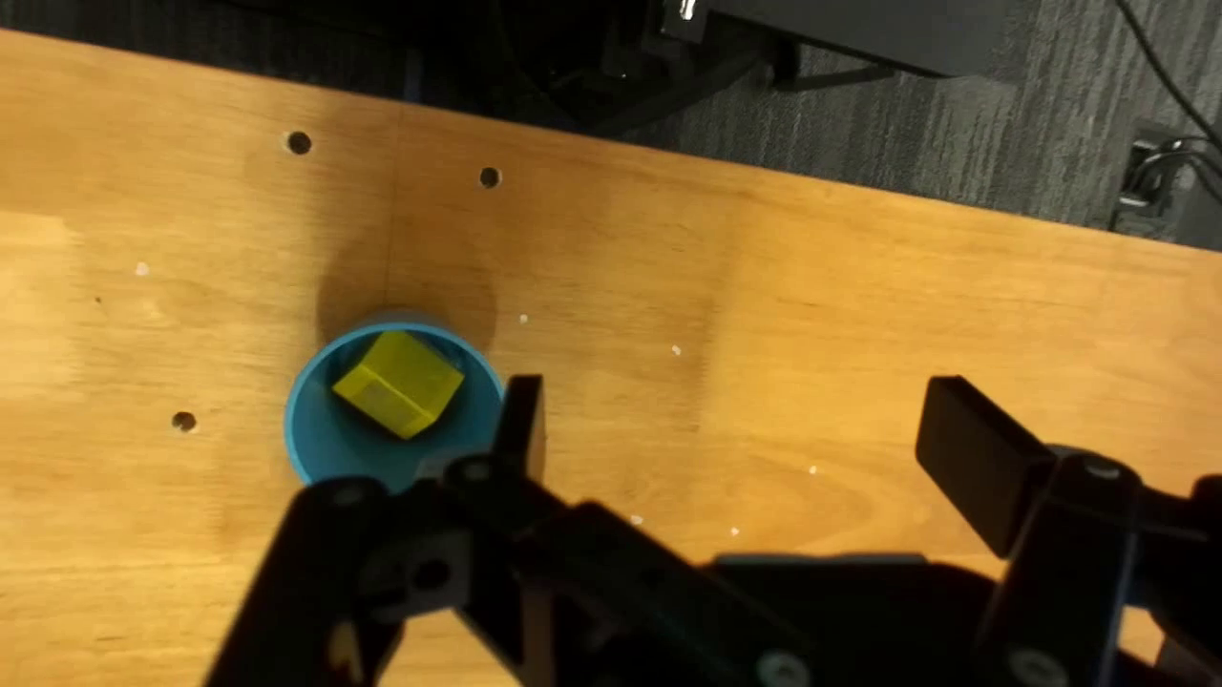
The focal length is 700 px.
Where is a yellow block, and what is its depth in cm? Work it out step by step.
Pixel: (402, 382)
Endpoints: (362, 354), (442, 412)
Size in pixels = √((442 - 362)² + (412 - 354)²) = 99 px
True size ≈ 4.2 cm
Distance = focal length · true size / size in pixels = 700 · 4.2 / 99 = 29.7 cm
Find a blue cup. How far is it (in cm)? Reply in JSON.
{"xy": [306, 444], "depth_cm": 26.5}
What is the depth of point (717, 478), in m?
0.394
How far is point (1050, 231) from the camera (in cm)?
41.7
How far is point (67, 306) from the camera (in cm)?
29.3
